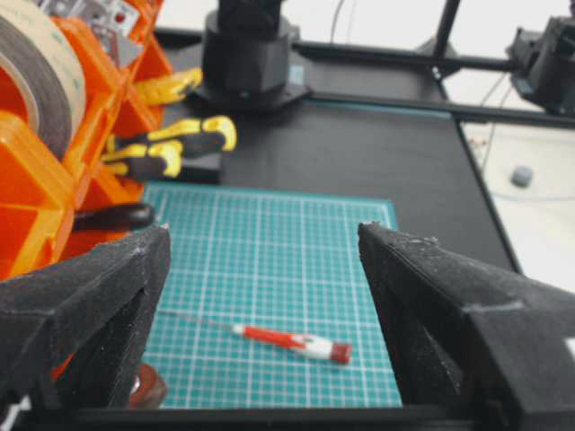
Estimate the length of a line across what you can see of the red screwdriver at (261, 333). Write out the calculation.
Physical size ~ 18.0 cm
Edge pixels: (161, 308), (350, 356)
Size in the image = sqrt((350 - 161)**2 + (356 - 308)**2) = 195 px
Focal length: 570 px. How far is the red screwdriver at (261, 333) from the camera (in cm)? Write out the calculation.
Distance from the camera = focal length * physical size / size in the image = 570 * 18.0 / 195 = 52.6 cm
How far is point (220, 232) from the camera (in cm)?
62.3
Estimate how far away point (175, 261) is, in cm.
58.2
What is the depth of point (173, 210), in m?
0.641
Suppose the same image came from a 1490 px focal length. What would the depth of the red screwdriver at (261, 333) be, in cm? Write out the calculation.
Distance from the camera = focal length * physical size / size in the image = 1490 * 18.0 / 195 = 137.5 cm
